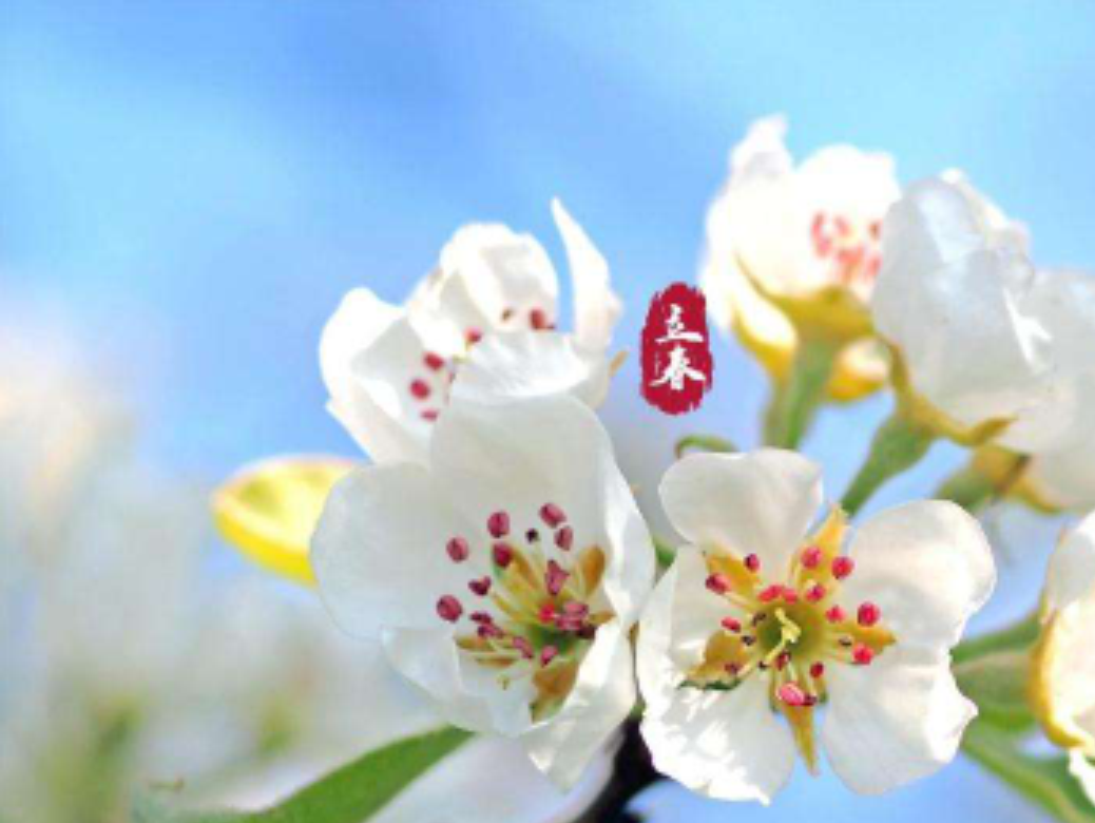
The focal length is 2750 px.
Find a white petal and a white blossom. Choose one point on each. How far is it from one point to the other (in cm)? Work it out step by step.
White petal: at (704, 716), depth ~ 23.9 cm
White blossom: at (498, 574), depth ~ 24.8 cm
Offset across the image ~ 2.2 cm
Depth offset = 24.8 - 23.9 = 0.9 cm
Straight-line distance = sqrt(offset across the image**2 + depth offset**2) = sqrt(2.2**2 + 0.9**2) = 2.4 cm
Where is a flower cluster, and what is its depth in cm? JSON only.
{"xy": [764, 536], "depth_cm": 24.4}
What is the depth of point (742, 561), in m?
0.246
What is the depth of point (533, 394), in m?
0.235
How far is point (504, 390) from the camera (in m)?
0.235
